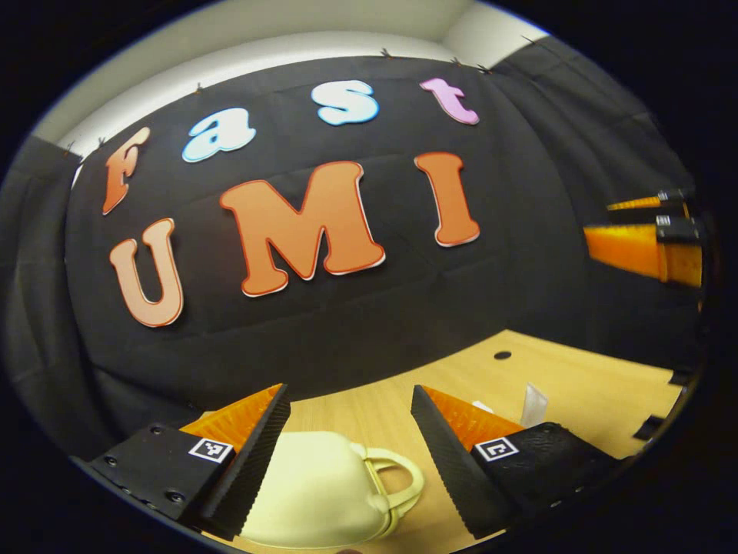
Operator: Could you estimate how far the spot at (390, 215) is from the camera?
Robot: That's 64.7 centimeters.
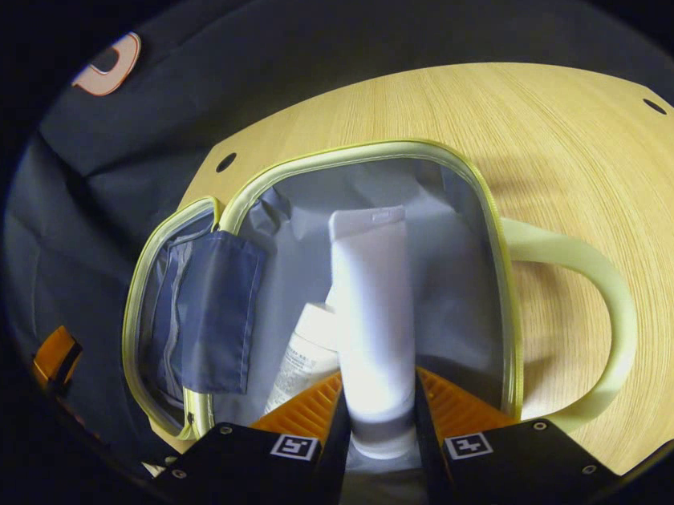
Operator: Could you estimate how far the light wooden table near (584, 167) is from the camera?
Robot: That's 14.4 centimeters.
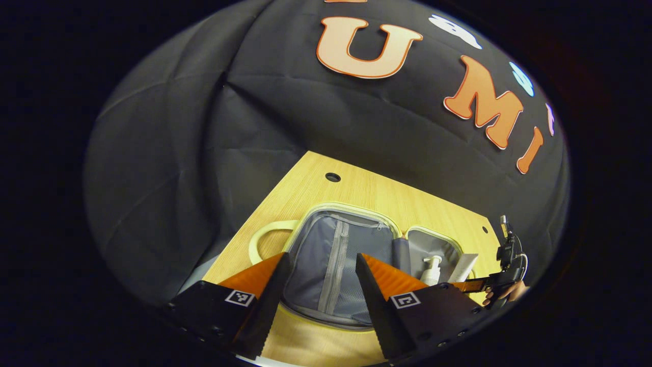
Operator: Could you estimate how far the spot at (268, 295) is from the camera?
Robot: That's 7.7 centimeters.
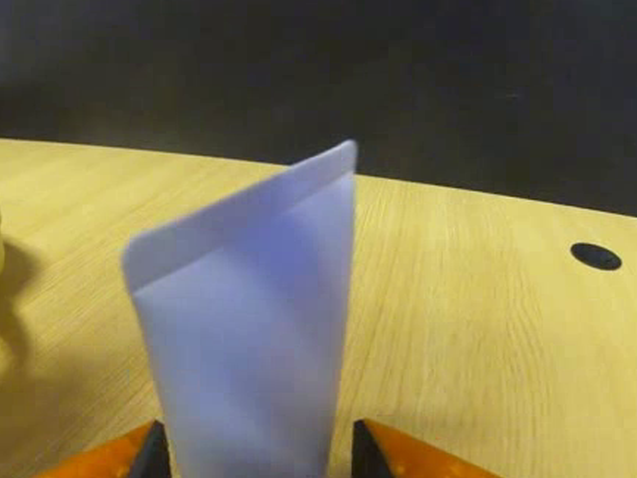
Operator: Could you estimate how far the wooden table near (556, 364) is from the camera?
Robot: That's 26.2 centimeters.
